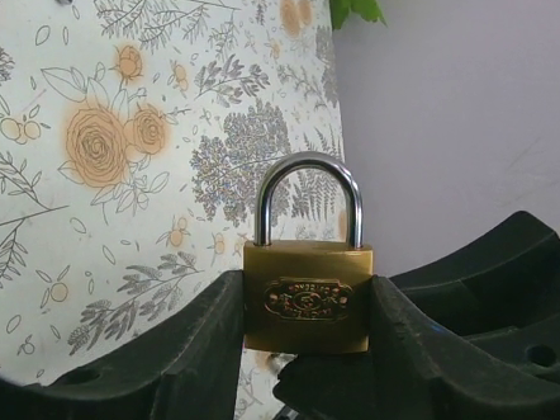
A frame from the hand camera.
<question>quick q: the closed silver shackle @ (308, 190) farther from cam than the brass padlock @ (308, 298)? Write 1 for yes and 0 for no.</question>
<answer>1</answer>
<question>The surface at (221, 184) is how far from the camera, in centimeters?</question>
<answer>36.4 cm</answer>
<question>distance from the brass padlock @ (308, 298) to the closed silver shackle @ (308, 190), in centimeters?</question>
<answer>36.6 cm</answer>
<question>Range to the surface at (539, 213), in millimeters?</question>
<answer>540 mm</answer>
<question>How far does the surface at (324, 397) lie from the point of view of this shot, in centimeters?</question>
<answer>13.7 cm</answer>
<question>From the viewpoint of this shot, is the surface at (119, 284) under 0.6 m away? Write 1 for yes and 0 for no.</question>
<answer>1</answer>
